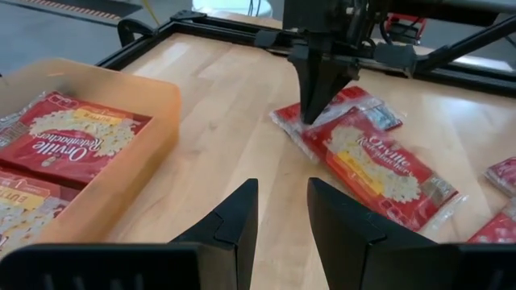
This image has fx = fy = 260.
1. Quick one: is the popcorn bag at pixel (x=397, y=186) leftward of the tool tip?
no
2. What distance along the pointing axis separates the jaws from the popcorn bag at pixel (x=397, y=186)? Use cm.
approx. 15.0 cm
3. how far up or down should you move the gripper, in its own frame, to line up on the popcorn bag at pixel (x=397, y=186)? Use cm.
down by 7.8 cm
